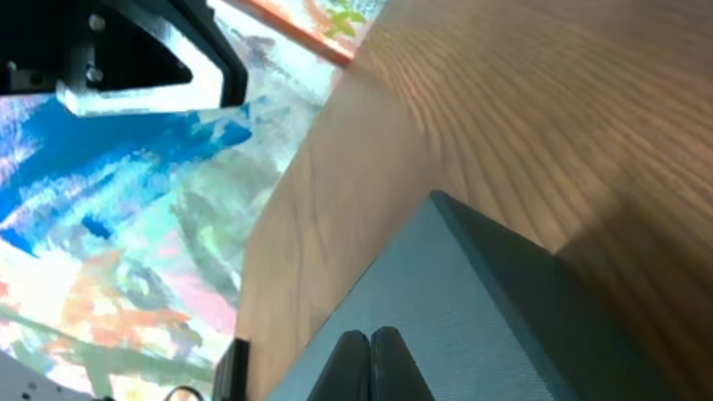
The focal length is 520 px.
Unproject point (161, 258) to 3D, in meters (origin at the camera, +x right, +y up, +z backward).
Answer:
(-0.405, -0.120, -1.081)

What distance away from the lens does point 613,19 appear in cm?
31.0

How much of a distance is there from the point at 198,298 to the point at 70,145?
16.09 inches

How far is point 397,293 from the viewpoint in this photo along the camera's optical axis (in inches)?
8.99

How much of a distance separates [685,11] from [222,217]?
3.012 feet

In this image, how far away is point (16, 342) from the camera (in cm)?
112.1

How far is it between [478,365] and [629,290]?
0.335 feet

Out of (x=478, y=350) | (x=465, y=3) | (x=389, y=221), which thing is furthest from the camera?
(x=465, y=3)

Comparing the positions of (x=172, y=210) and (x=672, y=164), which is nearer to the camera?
(x=672, y=164)

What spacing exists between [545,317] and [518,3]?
0.334 metres

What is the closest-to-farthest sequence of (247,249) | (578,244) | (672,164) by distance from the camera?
(672,164) < (578,244) < (247,249)

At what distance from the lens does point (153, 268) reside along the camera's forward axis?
1089 mm

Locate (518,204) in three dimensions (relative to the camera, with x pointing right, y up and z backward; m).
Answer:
(0.101, -0.002, -0.321)

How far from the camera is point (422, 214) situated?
237mm

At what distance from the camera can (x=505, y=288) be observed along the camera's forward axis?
6.98 inches

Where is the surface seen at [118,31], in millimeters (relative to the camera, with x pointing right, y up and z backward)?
(-95, 68, -203)

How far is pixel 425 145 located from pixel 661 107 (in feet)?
0.794

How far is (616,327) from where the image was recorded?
0.732 ft

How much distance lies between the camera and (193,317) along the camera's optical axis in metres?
1.158

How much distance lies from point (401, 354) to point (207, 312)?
1146 millimetres

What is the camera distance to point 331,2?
0.888 m

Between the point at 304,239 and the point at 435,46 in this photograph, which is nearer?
the point at 435,46

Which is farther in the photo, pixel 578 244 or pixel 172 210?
pixel 172 210
